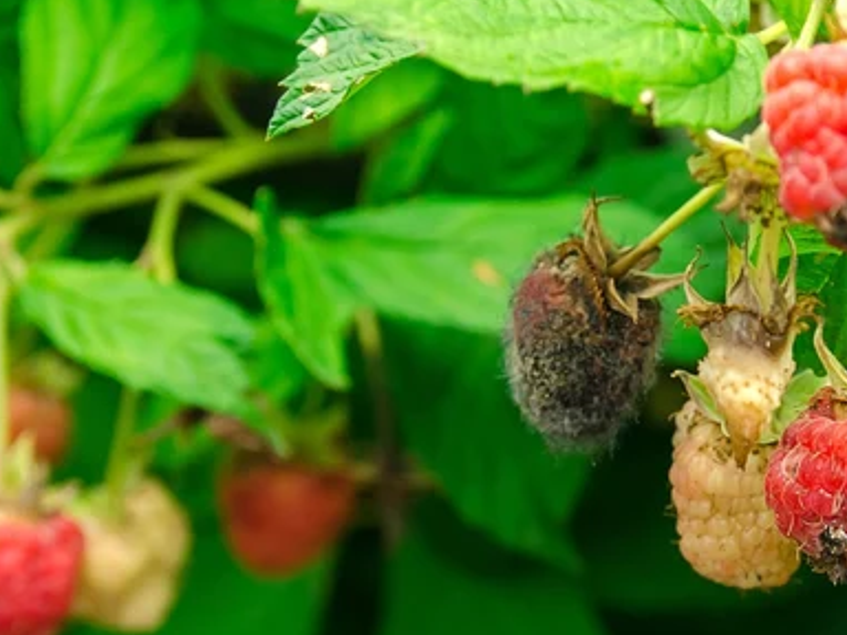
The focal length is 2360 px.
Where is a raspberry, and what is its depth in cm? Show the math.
Position in the image: (583, 338)
Opposite edges: (565, 450), (592, 206)
Apparent size = √((592 - 565)² + (450 - 206)²) = 245 px
Actual size ≈ 2.0 cm
Depth = focal length · actual size / apparent size = 2360 · 2.0 / 245 = 19.3 cm
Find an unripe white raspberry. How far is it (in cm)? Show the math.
Position in the image: (726, 508)
Opposite edges: (680, 409), (759, 587)
Apparent size = √((759 - 680)² + (587 - 409)²) = 195 px
Actual size ≈ 1.6 cm
Depth = focal length · actual size / apparent size = 2360 · 1.6 / 195 = 19.4 cm
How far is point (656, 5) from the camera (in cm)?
17.2
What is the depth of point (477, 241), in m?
0.25
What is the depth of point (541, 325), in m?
0.19
